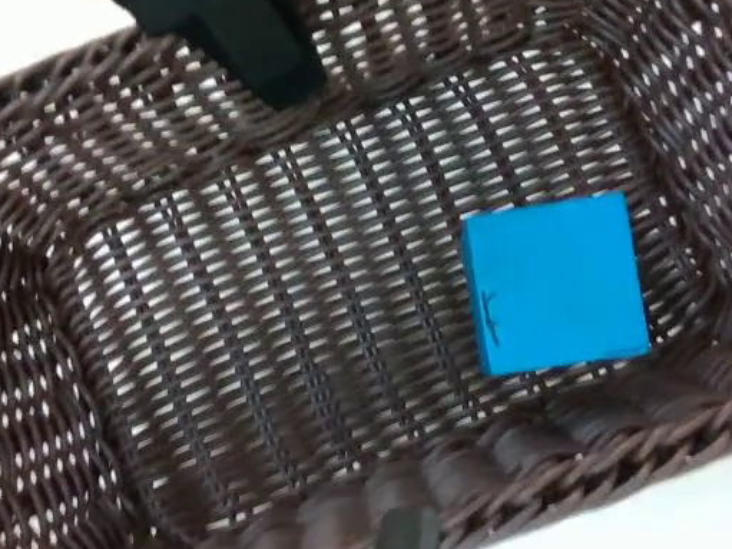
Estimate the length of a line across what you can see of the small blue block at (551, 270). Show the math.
True size ≈ 6.8 cm
Opposite edges: (540, 205), (567, 365)
Size in the image = √((567 - 540)² + (365 - 205)²) = 162 px
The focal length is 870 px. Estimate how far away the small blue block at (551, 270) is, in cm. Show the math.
Depth = focal length · true size / size in the image = 870 · 6.8 / 162 = 36.5 cm
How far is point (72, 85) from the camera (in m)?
0.314
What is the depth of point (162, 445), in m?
0.381
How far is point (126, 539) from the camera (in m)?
0.353
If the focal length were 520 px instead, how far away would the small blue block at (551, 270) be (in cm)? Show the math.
Depth = focal length · true size / size in the image = 520 · 6.8 / 162 = 21.8 cm
